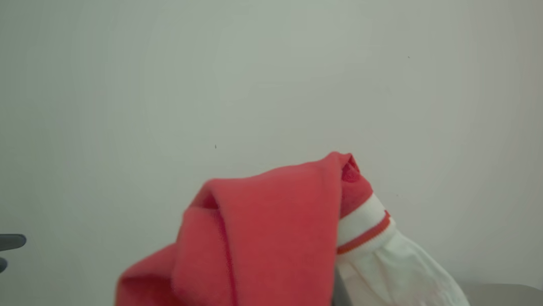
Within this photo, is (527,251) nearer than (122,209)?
No

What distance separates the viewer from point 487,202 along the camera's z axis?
0.733 meters

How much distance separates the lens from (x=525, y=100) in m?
0.699

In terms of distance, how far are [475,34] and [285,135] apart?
2.011ft

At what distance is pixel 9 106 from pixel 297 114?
0.664 meters

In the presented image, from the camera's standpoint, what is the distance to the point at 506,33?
0.665m

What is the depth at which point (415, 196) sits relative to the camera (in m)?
0.709

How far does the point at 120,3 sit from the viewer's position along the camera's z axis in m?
0.581

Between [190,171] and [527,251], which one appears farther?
[527,251]

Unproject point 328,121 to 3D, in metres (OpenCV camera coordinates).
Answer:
(0.151, -0.084, 0.662)

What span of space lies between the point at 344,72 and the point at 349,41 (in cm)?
7.7

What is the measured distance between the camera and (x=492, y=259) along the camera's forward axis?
30.04 inches

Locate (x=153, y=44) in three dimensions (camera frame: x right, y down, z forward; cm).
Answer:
(-27.2, -25.0, 59.9)

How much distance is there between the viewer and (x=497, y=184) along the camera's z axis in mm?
728

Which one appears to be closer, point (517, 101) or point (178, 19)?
point (178, 19)

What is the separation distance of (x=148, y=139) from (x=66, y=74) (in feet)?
0.733

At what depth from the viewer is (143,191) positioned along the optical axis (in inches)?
24.85
